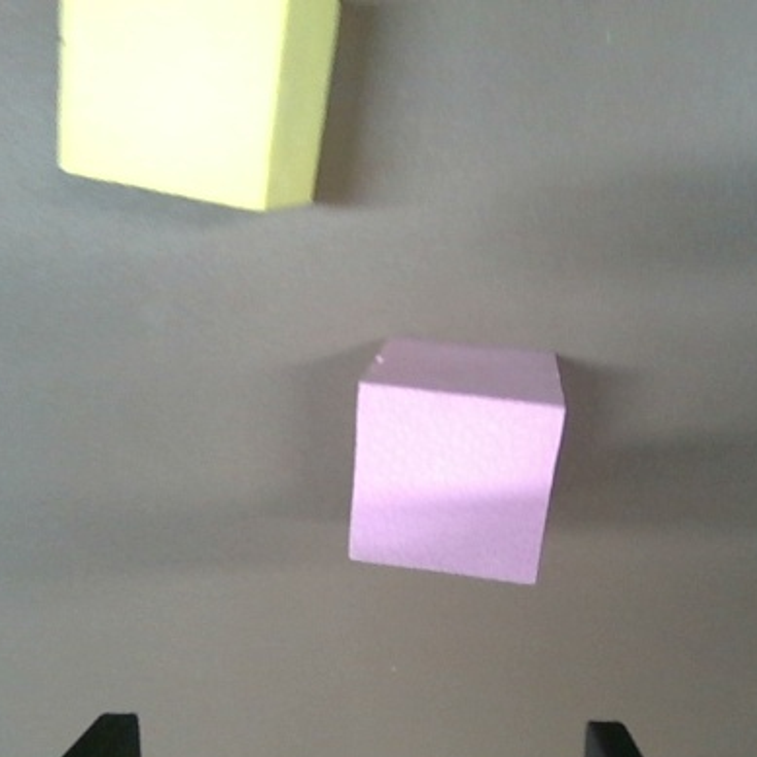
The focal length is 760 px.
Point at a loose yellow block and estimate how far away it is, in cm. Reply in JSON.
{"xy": [191, 98], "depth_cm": 19.7}
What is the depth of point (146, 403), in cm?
29.6
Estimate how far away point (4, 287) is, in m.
0.284
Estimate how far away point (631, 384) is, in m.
0.272
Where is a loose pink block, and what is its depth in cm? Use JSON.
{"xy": [458, 487], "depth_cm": 22.8}
